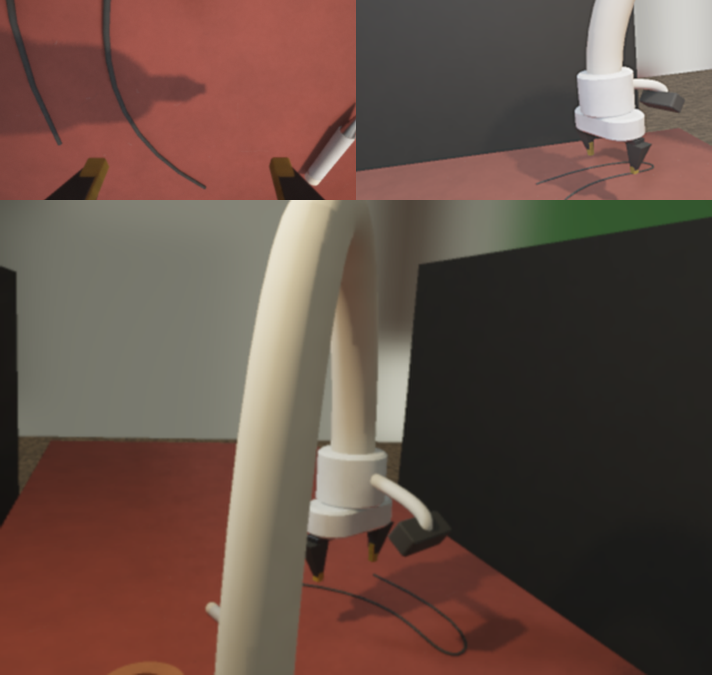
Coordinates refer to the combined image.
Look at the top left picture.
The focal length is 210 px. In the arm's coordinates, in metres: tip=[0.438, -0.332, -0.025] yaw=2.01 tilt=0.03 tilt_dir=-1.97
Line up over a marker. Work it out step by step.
Marker: at (334, 149)
Going straight down, the gripper lands at: (196, 89)
Error right in the picture: about 0.109 m
Error up in the picture: about -0.052 m
Picture right, in the arm's axes = (cos(yaw), sin(yaw)) = (cos(2.01), sin(2.01)) = (-0.425, 0.905)
Picture up, in the arm's axes = (-sin(yaw), cos(yaw)) = (-0.905, -0.425)
Move = error right * picture right + error up * picture up = 0.109 * (-0.425, 0.905) + (-0.052) * (-0.905, -0.425) = (0.001, 0.121) m
Goal = tip + move = (0.438, -0.332) + (0.001, 0.121) = (0.439, -0.211) m
Length of the move = sqrt(0.001^2 + 0.121^2) = 0.121 m
Lined up before the move (within 0.02 m)? 0.121 >= 0.02, so no
